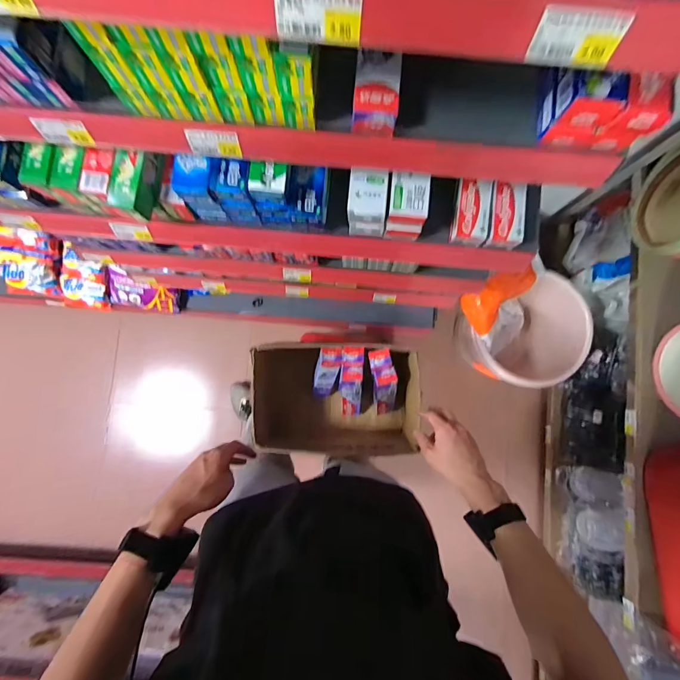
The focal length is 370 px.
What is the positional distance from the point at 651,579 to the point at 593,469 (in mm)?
375

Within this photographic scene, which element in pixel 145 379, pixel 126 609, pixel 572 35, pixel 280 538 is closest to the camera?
pixel 572 35

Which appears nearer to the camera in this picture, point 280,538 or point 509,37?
point 509,37

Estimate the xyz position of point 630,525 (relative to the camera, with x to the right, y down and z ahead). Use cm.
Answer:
(73.1, 46.6, 94.0)

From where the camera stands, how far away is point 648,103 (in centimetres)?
35.8

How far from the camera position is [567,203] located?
128.0 cm

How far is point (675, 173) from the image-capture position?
2.847 ft

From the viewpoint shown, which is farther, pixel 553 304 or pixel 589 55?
pixel 553 304

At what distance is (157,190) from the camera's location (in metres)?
0.537

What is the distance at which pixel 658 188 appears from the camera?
35.89 inches

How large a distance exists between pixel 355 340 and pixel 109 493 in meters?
1.065

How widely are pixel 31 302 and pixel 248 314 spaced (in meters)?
0.953

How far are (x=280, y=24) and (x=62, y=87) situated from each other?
0.266 meters

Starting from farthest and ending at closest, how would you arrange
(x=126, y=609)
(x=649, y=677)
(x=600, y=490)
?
(x=600, y=490)
(x=649, y=677)
(x=126, y=609)

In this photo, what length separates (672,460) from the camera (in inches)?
33.04

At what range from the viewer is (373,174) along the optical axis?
51.5 cm

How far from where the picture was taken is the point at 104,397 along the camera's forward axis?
1405 millimetres

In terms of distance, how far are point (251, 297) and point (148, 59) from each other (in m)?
0.934

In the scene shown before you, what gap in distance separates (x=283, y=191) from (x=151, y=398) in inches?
47.14

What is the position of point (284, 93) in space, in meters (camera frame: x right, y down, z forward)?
(-0.054, -0.242, 0.368)

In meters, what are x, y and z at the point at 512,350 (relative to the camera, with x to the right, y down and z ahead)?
(0.668, 0.040, 1.444)

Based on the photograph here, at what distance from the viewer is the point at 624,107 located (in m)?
0.348

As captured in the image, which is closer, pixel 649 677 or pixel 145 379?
pixel 649 677
